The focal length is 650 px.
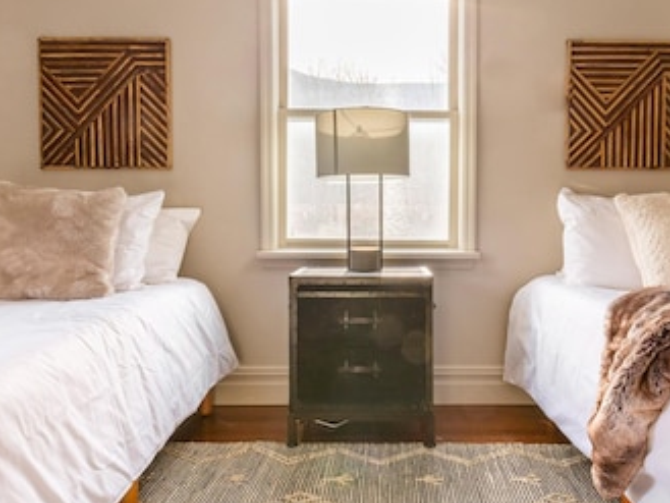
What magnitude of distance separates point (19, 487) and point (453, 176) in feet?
7.69

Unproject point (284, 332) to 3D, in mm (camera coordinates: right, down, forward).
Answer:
(-240, 391, 3180)

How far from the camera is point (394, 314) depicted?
104 inches

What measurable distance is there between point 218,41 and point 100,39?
1.83 ft

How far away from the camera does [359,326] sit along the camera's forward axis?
267cm

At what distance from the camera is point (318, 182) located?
10.6ft

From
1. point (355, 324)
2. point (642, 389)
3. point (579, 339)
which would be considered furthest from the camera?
point (355, 324)

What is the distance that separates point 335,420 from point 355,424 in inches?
3.9

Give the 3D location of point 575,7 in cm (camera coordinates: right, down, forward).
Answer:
(115, -117, 301)

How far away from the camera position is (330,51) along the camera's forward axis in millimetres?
3202

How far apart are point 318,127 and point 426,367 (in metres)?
1.10

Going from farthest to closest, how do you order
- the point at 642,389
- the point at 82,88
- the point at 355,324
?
the point at 82,88, the point at 355,324, the point at 642,389

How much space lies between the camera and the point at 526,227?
3.09 metres

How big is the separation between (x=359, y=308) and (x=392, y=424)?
57 centimetres

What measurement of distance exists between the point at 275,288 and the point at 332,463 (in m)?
0.98

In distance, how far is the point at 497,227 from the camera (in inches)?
122

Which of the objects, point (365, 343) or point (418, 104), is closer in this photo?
point (365, 343)

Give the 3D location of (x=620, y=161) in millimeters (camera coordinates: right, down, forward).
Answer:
(1375, -433, 3043)

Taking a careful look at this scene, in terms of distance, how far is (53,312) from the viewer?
215 cm

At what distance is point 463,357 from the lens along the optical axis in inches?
124

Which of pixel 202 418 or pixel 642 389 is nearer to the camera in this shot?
pixel 642 389

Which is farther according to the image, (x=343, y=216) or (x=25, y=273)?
(x=343, y=216)

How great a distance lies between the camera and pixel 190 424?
9.64ft
